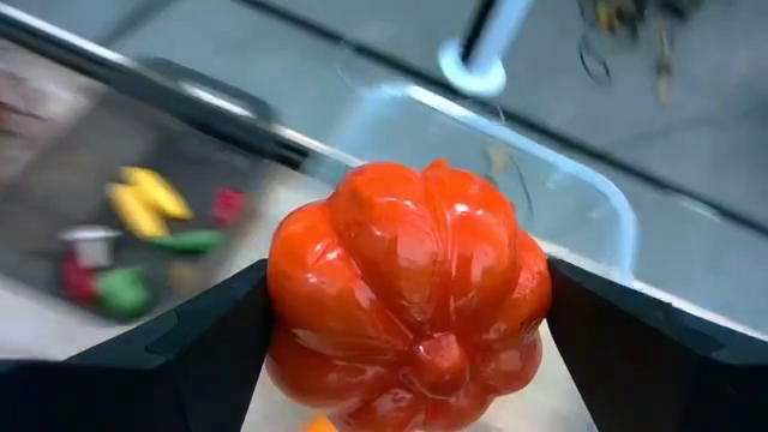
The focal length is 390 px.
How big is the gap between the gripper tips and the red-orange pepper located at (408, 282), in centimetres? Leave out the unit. 3.1
